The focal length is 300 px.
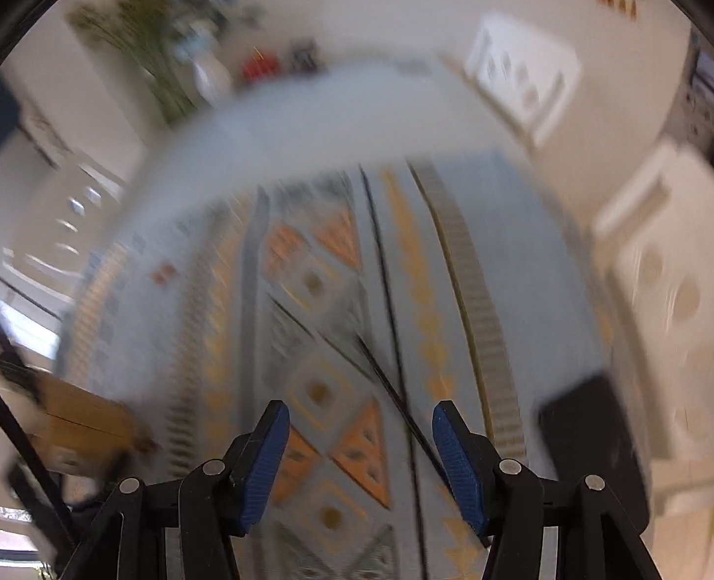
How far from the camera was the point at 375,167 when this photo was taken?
35.6cm

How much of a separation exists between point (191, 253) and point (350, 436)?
0.27 m

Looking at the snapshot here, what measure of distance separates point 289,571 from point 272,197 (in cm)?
38.8

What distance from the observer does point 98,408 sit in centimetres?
18.4

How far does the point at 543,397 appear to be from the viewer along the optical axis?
0.19 m

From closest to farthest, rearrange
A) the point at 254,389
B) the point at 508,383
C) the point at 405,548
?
the point at 405,548 → the point at 508,383 → the point at 254,389

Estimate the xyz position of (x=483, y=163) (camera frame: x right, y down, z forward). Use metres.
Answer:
(0.152, -0.159, 0.328)

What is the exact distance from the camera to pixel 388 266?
0.27m

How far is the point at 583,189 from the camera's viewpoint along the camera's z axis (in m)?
0.32

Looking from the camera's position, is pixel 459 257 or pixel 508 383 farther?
pixel 459 257

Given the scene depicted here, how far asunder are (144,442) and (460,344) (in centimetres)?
30.4

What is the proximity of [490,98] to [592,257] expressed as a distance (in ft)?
1.41

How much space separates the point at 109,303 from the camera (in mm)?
309

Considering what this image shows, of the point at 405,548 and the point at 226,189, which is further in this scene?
the point at 226,189

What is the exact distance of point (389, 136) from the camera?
0.39 metres

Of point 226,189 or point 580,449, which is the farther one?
point 226,189

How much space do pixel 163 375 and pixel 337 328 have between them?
18.1 cm

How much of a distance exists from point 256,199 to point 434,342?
0.904 feet

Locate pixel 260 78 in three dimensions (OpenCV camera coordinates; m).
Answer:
(-0.234, -0.538, 0.596)

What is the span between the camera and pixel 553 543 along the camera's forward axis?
0.419 feet

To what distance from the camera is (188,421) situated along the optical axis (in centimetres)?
22.1

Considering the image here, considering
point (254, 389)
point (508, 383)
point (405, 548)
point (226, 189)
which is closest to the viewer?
point (405, 548)

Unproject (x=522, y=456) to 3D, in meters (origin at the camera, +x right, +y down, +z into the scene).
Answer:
(0.121, 0.115, 0.171)
